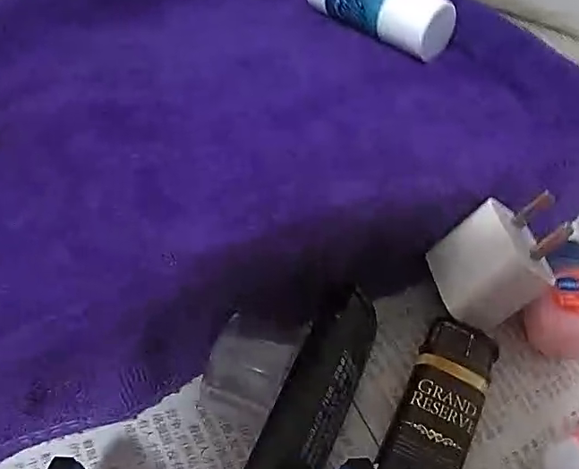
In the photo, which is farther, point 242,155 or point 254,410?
point 242,155

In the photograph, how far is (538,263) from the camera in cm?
15.5

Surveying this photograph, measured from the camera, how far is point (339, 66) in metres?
0.256

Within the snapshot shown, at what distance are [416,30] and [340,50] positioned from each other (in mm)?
40

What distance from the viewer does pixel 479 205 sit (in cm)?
16.4

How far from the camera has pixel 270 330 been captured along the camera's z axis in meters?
0.139

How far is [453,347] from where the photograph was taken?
150 mm

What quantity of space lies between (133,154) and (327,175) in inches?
2.80

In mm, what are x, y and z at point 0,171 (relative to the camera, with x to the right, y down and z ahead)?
(-106, -27, 185)

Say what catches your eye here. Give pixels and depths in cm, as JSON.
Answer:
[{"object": "purple towel", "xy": [175, 175], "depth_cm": 19.1}, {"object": "dark Grand Reserve bottle", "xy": [439, 414], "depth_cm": 13.4}, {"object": "white plug", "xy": [488, 264], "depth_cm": 14.9}, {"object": "long black box", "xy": [299, 424], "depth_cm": 12.0}, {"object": "blue-and-white bottle", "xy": [376, 1], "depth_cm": 26.0}]

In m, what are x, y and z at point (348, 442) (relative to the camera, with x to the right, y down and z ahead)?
(0.017, 0.054, 0.138)

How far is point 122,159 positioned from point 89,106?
41mm

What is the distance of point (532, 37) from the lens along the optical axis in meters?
0.250

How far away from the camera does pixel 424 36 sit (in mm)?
252

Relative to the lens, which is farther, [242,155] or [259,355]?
[242,155]

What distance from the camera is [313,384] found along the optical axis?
12.8 centimetres

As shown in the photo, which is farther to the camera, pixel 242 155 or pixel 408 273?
pixel 242 155
